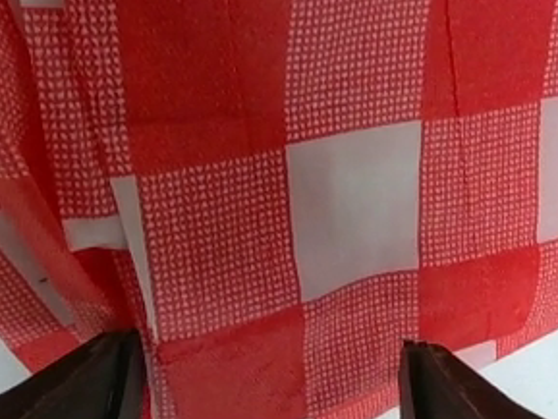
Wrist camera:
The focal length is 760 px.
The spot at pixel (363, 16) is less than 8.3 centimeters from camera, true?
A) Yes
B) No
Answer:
B
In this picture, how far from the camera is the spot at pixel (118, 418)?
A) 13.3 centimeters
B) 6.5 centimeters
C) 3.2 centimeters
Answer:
A
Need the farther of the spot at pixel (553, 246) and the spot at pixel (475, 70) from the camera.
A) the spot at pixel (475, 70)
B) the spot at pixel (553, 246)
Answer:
B
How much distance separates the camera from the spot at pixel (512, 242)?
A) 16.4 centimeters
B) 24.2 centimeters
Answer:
A
